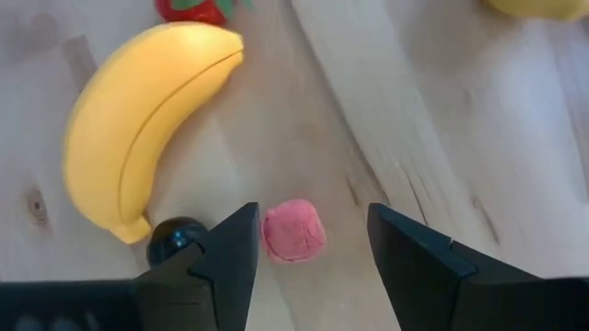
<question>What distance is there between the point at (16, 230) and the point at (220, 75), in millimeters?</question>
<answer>120 mm</answer>
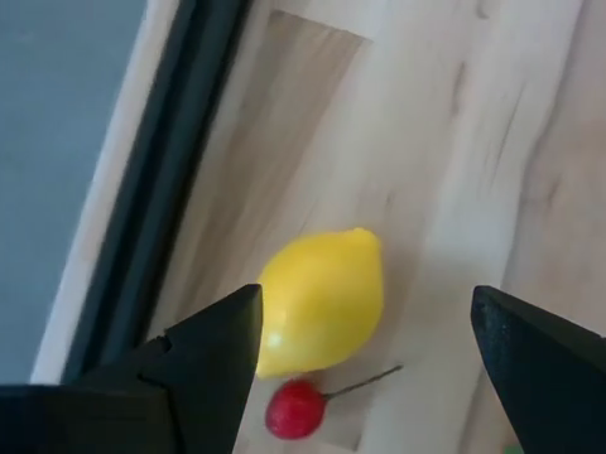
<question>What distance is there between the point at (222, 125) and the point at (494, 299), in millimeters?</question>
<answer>126 mm</answer>
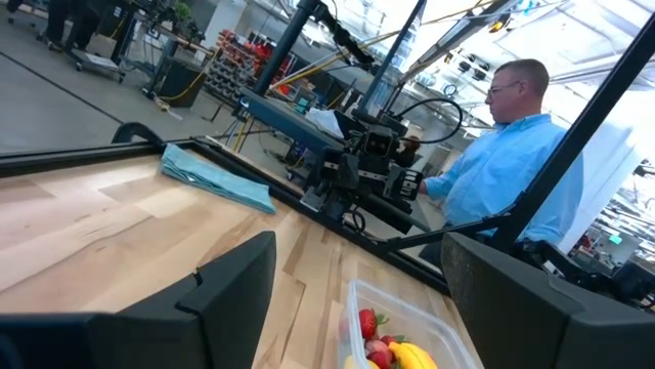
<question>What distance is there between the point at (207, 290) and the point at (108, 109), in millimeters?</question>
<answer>2950 mm</answer>
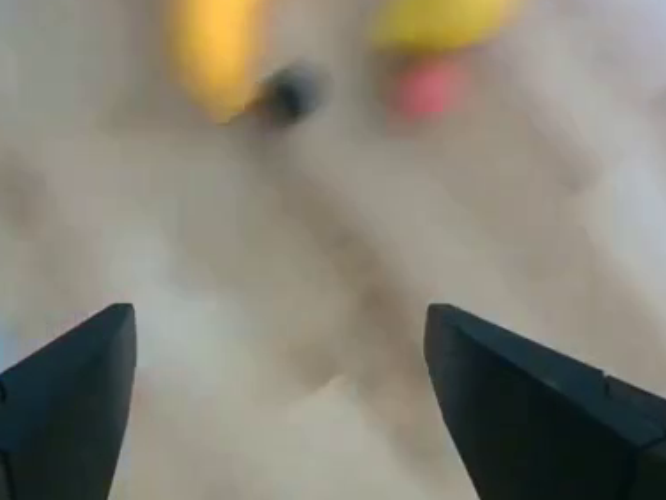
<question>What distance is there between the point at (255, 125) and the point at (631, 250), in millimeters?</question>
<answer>180 mm</answer>
